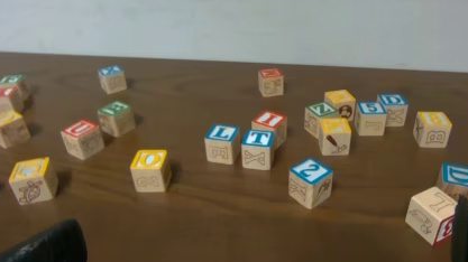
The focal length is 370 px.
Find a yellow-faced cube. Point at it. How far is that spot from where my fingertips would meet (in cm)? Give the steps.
Where the fingertips would meet: pixel (265, 253), depth ≈ 9.5 cm
Yellow-faced cube: pixel (34, 176), depth ≈ 33.2 cm
Ahead = object depth - fingertip depth = 33.2 - 9.5 = 23.7 cm
Right of the fingertips ≈ -21.3 cm
Down from the fingertips ≈ 1.7 cm
Distance = √(ahead² + right² + down²) = √(23.7² + (-21.3)² + 1.7²) = 31.9 cm
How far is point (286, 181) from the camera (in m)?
0.368
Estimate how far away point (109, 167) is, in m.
0.393
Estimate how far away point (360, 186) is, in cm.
35.9
